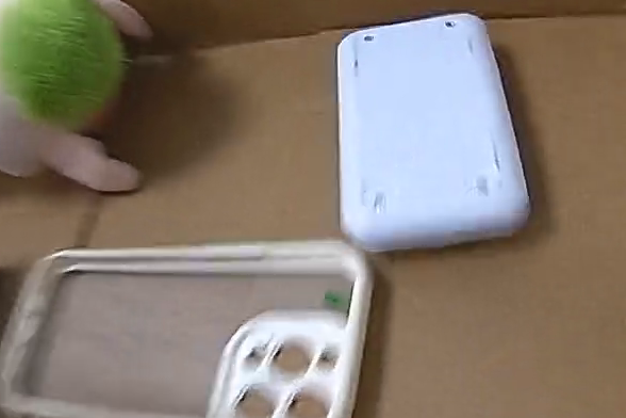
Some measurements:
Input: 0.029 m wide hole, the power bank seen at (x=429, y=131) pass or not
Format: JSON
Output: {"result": false}
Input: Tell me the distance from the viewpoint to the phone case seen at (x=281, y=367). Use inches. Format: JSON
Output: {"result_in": 8.4}
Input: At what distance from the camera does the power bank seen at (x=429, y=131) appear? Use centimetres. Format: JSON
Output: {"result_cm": 21.6}
